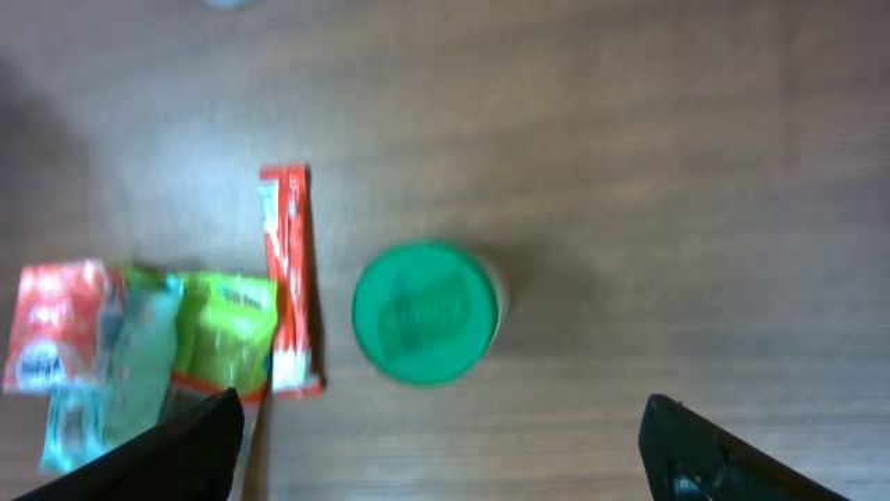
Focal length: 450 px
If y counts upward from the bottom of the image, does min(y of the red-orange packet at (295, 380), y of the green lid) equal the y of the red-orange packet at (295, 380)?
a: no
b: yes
b
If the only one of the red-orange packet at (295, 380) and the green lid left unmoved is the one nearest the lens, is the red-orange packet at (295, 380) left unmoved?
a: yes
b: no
b
